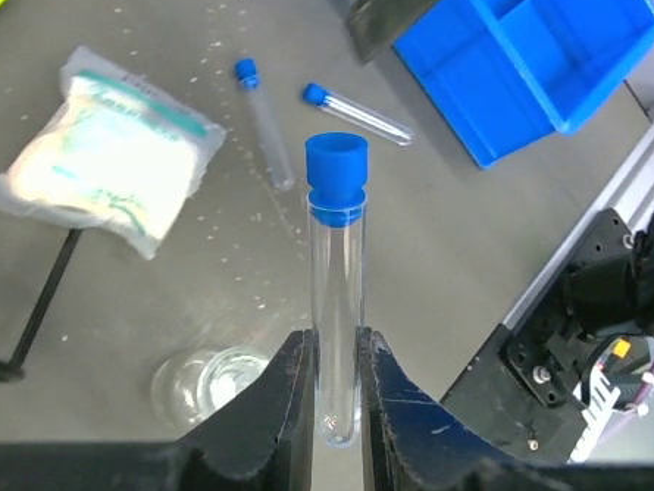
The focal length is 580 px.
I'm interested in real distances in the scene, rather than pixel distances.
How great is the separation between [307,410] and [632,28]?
0.525m

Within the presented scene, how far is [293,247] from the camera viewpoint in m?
0.372

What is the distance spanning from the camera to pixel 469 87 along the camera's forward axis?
0.426 metres

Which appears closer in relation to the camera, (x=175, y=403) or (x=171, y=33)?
(x=175, y=403)

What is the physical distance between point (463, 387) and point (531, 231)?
0.501 feet

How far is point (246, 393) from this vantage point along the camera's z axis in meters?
0.100

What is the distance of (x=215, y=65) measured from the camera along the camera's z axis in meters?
0.378

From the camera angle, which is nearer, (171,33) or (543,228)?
(171,33)

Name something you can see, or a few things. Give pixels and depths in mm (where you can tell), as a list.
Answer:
- blue-capped tube [337, 274]: 127 mm
- table [473, 257]: 443 mm
- crinkly clear packet [108, 156]
- dish [210, 382]: 239 mm

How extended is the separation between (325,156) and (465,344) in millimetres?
337

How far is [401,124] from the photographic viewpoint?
1.444 feet

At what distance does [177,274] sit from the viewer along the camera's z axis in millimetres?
334

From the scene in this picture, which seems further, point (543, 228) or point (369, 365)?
point (543, 228)

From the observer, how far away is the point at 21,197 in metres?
0.275

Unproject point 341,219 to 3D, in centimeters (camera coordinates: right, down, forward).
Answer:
(0.3, -0.5, 11.7)

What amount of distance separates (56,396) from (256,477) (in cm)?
27.6

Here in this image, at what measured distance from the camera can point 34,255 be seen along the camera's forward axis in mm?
301

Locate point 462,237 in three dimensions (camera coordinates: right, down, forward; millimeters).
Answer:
(104, -6, 442)
